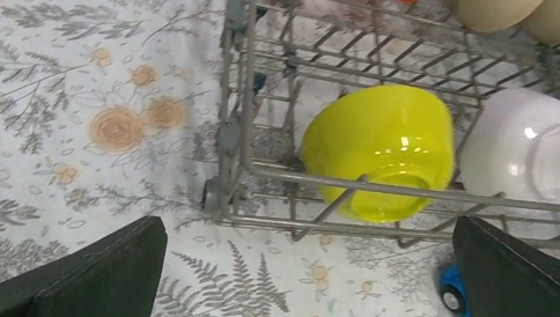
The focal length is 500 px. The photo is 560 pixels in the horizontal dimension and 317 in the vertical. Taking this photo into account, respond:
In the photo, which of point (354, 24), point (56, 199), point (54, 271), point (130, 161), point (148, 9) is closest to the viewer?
point (54, 271)

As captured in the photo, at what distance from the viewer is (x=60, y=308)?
9.1 centimetres

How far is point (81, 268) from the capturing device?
0.102 meters

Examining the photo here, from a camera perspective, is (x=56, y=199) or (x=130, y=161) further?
(x=130, y=161)

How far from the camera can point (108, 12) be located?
0.447 metres

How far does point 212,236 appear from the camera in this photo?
0.391m

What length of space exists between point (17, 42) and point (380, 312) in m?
0.365

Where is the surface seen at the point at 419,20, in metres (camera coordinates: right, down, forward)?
(0.153, -0.151, 0.533)

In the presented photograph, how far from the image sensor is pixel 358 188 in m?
0.295

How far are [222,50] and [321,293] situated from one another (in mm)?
231

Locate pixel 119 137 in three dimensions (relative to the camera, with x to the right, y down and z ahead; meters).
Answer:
(-0.125, -0.017, 0.403)

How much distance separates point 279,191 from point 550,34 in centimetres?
33.6

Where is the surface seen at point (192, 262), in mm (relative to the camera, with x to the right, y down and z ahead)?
(-65, 78, 380)

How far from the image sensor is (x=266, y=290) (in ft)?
1.267

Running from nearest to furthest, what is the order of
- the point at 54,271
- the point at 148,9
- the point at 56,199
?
the point at 54,271 → the point at 56,199 → the point at 148,9

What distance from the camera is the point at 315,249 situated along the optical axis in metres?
0.410

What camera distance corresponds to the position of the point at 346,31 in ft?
1.700

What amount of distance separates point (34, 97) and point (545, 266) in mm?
393

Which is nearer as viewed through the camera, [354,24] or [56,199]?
[56,199]

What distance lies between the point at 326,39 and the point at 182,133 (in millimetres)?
185

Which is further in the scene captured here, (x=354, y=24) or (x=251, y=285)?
(x=354, y=24)

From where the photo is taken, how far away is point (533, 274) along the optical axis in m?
0.093

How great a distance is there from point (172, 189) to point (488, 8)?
0.339 m
